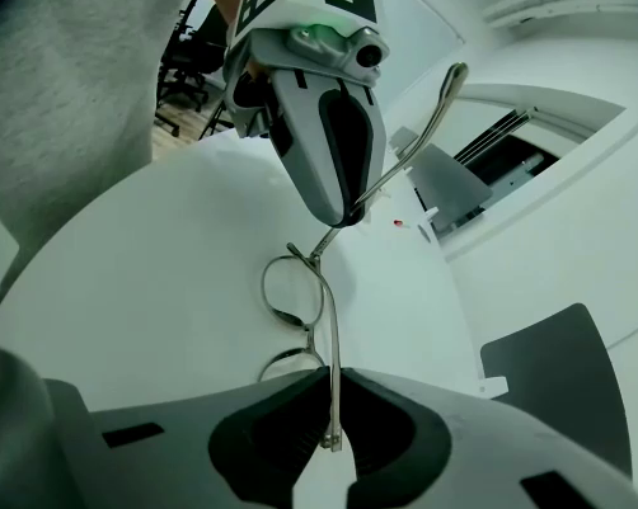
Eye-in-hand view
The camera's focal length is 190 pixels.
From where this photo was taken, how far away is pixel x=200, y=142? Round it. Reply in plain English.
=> Its depth is about 0.18 metres.
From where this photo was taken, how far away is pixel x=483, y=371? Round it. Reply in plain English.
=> Its depth is about 0.27 metres.
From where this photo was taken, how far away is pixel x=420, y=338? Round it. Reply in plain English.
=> Its depth is about 0.22 metres.
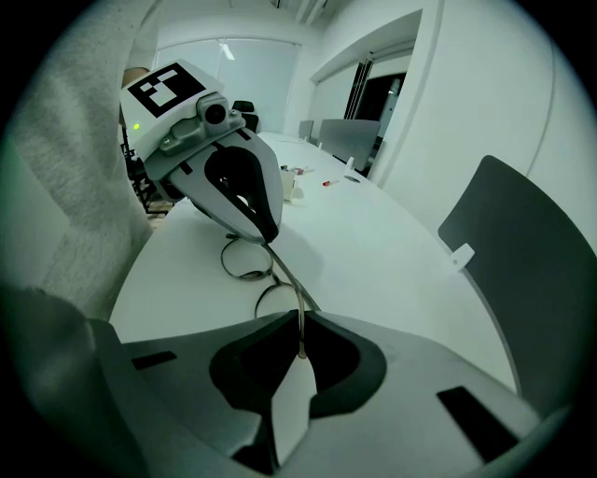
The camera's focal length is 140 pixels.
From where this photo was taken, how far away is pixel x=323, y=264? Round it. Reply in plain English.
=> Its depth is about 0.17 metres.
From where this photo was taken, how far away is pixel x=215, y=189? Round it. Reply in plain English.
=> Its depth is about 0.10 metres.
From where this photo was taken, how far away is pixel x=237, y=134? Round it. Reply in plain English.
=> Its depth is about 0.11 metres.
